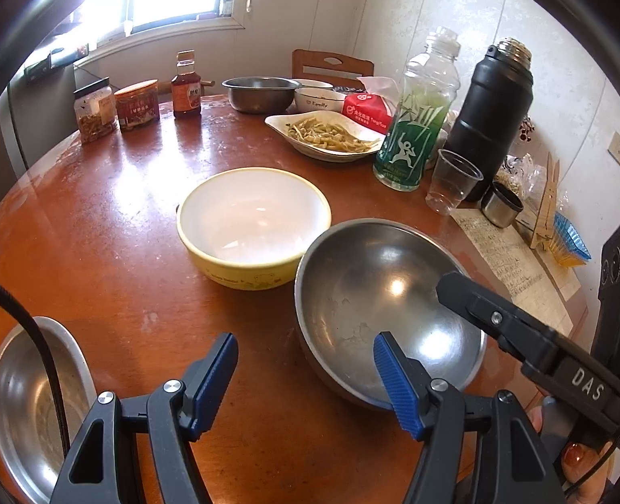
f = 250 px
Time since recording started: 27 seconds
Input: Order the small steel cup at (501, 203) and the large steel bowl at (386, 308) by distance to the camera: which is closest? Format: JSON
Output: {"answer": "large steel bowl"}
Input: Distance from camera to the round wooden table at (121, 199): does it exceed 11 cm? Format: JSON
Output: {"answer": true}
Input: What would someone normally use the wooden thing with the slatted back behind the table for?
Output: Sitting on
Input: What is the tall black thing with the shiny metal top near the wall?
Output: A vacuum flask
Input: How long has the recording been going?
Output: The recording has been going for 27 seconds.
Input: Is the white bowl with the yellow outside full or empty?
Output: Empty
